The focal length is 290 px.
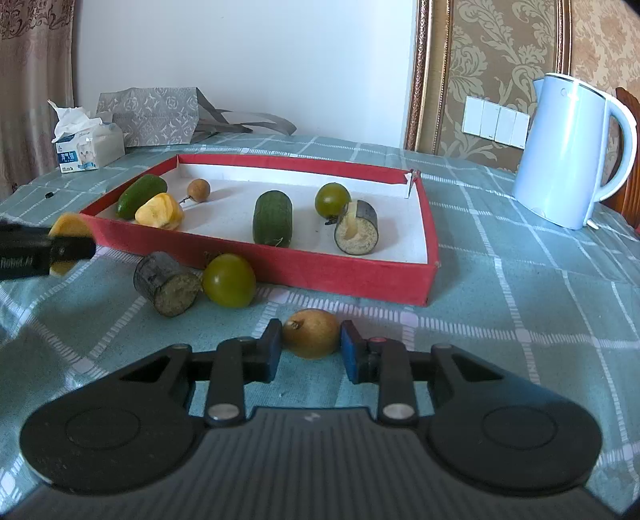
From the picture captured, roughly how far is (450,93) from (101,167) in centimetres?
75.5

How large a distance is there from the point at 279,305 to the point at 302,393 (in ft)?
0.224

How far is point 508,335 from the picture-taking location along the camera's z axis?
0.563 ft

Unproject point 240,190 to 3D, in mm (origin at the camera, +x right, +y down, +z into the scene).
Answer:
(-83, -75, 343)

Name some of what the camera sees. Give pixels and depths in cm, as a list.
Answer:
- small tan-brown round fruit [311,333]: 13.3 cm
- shallow red cardboard tray [344,276]: 19.0 cm

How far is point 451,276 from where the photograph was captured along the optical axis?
22.9 cm

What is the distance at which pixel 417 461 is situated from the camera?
41 millimetres

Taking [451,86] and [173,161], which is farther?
[451,86]

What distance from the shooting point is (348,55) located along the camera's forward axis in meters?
0.642

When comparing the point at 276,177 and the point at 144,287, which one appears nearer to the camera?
the point at 144,287

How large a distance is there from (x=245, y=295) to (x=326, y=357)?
62 mm

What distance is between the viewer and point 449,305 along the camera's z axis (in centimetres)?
19.9

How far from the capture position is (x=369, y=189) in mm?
343

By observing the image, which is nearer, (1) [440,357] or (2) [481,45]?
(1) [440,357]

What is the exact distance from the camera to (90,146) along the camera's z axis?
417mm

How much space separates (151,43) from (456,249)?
104.9 cm

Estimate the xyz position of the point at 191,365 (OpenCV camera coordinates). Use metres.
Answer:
(-0.036, 0.034, 0.082)

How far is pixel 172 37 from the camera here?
0.678 meters
